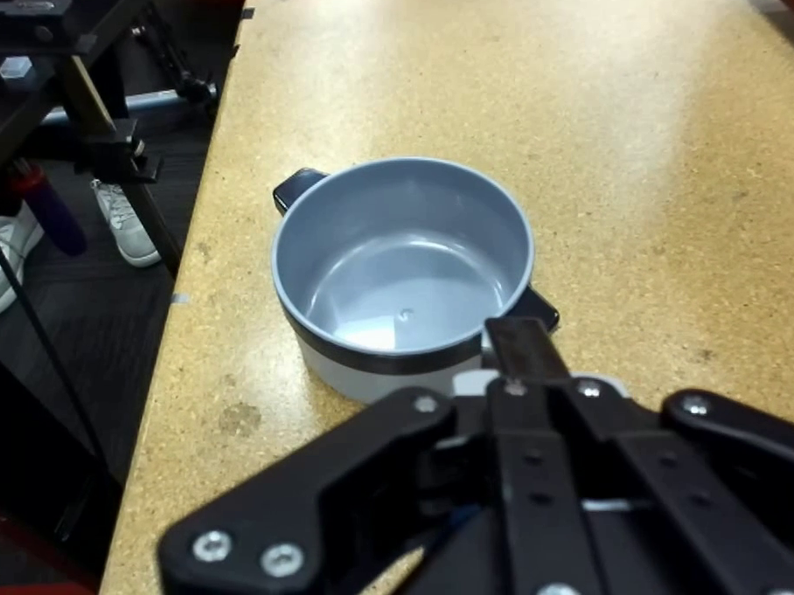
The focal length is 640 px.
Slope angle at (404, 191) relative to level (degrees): 84
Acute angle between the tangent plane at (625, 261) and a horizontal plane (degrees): 0
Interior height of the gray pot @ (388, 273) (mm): 58
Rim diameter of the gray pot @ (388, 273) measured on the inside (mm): 120
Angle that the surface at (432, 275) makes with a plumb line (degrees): 88
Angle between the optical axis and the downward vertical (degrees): 38
